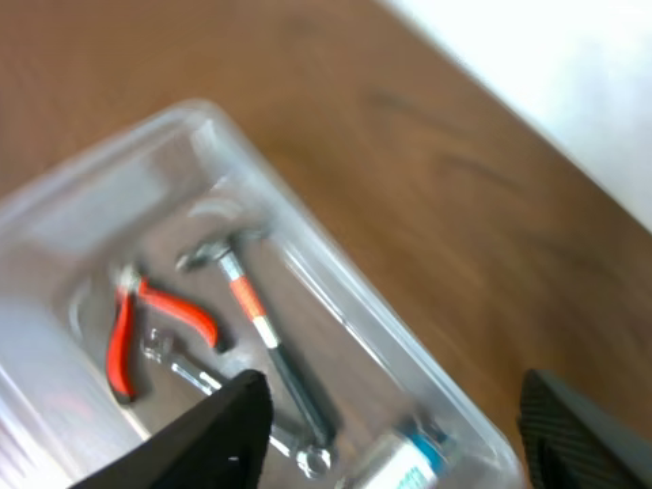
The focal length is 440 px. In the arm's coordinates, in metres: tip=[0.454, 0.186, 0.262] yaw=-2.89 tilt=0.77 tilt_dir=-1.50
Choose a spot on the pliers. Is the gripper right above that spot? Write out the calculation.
Pliers: pixel (133, 290)
Where the gripper would land: (328, 394)
Gap right in the image ≈ -0.157 m
Gap up in the image ≈ 0.076 m
Image right, in the arm's axes = (cos(yaw), sin(yaw)) = (cos(-2.89), sin(-2.89)) = (-0.969, -0.249)
Image up, in the arm's axes = (-sin(yaw), cos(yaw)) = (0.249, -0.969)
Move = gap right * image right + gap up * image up = -0.157 * (-0.969, -0.249) + 0.076 * (0.249, -0.969) = (0.171, -0.035) m
Target = tip + move = (0.454, 0.186) + (0.171, -0.035) = (0.625, 0.151) m
Distance to move = sqrt(0.171^2 + (-0.035)^2) = 0.175 m
Lined up (within 0.02 m)? 0.175 >= 0.02, so no
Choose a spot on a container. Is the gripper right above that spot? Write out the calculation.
Container: pixel (175, 181)
Where the gripper would land: (328, 394)
Gap right in the image ≈ -0.140 m
Gap up in the image ≈ 0.172 m
Image right, in the arm's axes = (cos(yaw), sin(yaw)) = (cos(-2.89), sin(-2.89)) = (-0.969, -0.249)
Image up, in the arm's axes = (-sin(yaw), cos(yaw)) = (0.249, -0.969)
Move = gap right * image right + gap up * image up = -0.140 * (-0.969, -0.249) + 0.172 * (0.249, -0.969) = (0.178, -0.132) m
Target = tip + move = (0.454, 0.186) + (0.178, -0.132) = (0.632, 0.054) m
Distance to move = sqrt(0.178^2 + (-0.132)^2) = 0.222 m
Lined up (within 0.02 m)? 0.222 >= 0.02, so no
